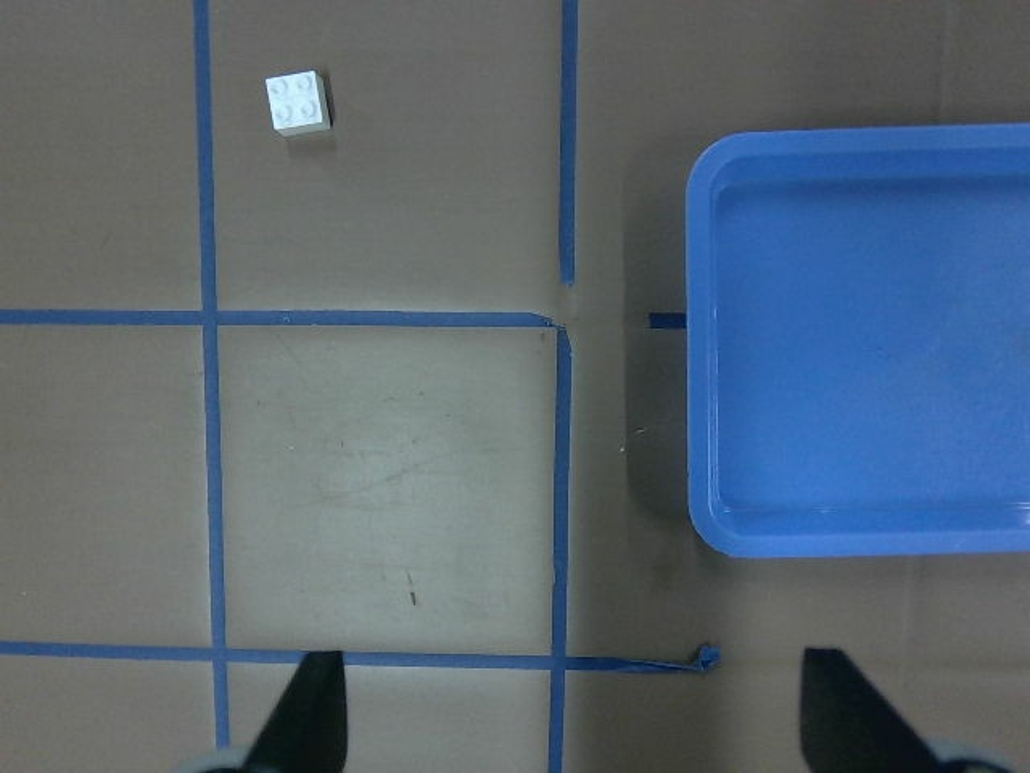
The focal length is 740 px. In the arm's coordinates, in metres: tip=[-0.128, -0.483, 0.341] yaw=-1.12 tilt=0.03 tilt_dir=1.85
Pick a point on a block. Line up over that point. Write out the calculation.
Block: pixel (298, 108)
Spot straight below the gripper: (555, 422)
Gap right in the picture ≈ -0.165 m
Gap up in the picture ≈ 0.209 m
Picture right, in the arm's axes = (cos(yaw), sin(yaw)) = (cos(-1.12), sin(-1.12)) = (0.436, -0.900)
Picture up, in the arm's axes = (-sin(yaw), cos(yaw)) = (0.900, 0.436)
Move = gap right * picture right + gap up * picture up = -0.165 * (0.436, -0.900) + 0.209 * (0.900, 0.436) = (0.116, 0.240) m
New position = tip + move = (-0.128, -0.483) + (0.116, 0.240) = (-0.012, -0.243) m
Distance to move = sqrt(0.116^2 + 0.240^2) = 0.267 m
Lined up already (within 0.02 m)? 0.267 >= 0.02, so no
